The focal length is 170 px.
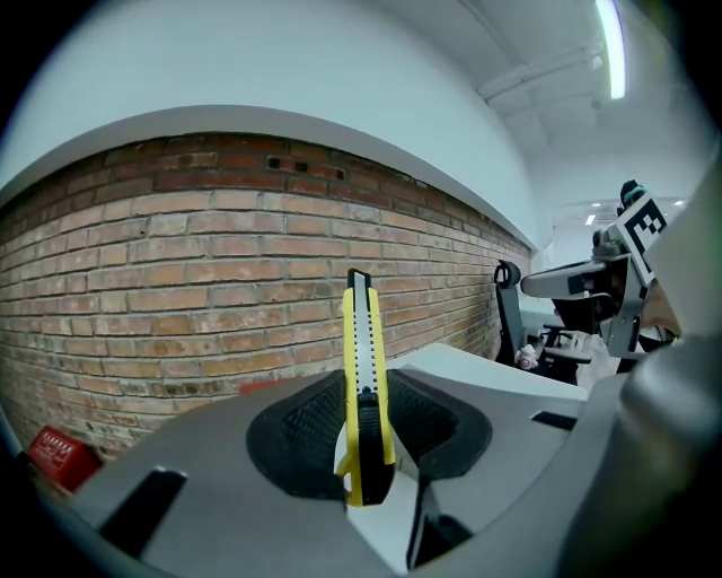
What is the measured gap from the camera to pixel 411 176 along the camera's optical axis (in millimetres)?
584

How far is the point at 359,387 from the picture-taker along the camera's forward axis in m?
0.096

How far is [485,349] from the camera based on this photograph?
1.048 metres

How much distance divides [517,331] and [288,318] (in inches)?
46.89

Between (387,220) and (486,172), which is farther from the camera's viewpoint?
(486,172)

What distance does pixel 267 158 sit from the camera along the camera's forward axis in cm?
34.6

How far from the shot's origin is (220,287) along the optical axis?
1.067 feet

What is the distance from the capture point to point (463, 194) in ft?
2.062

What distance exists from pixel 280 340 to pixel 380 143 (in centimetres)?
57.7

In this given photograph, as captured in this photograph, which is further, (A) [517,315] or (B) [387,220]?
(A) [517,315]

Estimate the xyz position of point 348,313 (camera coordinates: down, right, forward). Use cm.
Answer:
(1.7, -1.0, 11.7)

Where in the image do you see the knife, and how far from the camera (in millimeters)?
(363, 384), 97 millimeters

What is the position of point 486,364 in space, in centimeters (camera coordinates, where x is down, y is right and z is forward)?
(25.8, 42.5, 48.0)

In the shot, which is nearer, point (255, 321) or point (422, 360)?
point (255, 321)

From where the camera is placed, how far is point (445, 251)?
0.706 meters

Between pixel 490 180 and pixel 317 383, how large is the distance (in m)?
1.099

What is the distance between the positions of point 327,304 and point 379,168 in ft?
1.586

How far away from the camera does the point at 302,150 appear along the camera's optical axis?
387 millimetres
